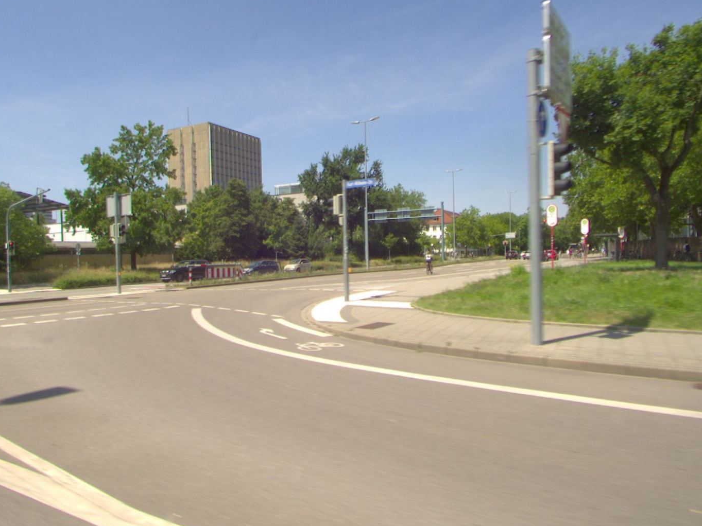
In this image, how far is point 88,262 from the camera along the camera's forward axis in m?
54.8

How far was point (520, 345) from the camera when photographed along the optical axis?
8.67 m

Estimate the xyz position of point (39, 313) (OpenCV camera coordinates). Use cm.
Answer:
(-872, 136, 1334)

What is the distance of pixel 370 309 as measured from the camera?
13.6 meters

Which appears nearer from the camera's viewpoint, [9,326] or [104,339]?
[104,339]

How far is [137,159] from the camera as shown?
5150cm

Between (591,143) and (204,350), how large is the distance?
2050cm

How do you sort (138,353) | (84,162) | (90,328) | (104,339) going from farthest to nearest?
1. (84,162)
2. (90,328)
3. (104,339)
4. (138,353)

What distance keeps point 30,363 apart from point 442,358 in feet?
20.8

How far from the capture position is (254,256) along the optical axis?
220 ft

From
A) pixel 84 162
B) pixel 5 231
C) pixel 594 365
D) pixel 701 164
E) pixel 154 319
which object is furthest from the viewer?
pixel 84 162

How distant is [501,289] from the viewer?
53.1 ft

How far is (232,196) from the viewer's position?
213 ft

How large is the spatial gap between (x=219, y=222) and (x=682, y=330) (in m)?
54.2

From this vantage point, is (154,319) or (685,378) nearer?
(685,378)

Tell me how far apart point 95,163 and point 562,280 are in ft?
136

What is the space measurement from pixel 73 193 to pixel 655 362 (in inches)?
1905

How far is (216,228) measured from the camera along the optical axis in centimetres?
6570

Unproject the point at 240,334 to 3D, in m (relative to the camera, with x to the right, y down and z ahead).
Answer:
(-2.31, 1.43, 10.36)

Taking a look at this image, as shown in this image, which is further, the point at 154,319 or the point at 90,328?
the point at 154,319

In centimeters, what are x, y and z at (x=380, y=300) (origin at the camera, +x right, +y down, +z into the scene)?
(84, 108, 1532)

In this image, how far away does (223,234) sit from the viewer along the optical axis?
63.4m

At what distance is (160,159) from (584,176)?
4882cm
